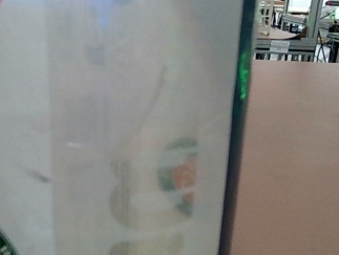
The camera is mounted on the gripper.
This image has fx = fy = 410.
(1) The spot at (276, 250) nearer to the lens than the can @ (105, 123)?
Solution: no
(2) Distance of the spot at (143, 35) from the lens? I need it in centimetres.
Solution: 7.9 centimetres
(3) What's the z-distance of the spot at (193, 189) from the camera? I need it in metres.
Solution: 0.092 metres
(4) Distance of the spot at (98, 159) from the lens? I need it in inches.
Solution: 3.4 inches
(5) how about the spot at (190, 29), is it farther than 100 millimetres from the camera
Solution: no
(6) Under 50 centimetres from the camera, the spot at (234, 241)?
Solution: yes
